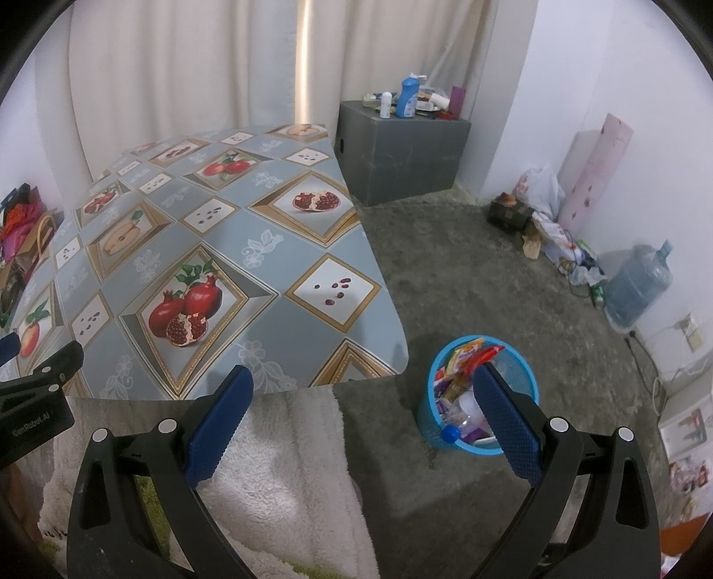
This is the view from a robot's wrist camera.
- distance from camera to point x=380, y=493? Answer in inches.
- Roughly 19.0 in from the viewpoint.
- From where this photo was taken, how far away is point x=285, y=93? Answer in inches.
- About 34.5 in from the camera.
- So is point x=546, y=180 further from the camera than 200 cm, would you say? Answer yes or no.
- no
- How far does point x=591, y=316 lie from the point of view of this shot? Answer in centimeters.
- Depth: 87.8 cm.
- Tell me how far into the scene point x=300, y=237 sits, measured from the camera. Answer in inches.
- The depth is 10.3 in.
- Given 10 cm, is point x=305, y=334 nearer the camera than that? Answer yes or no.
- no
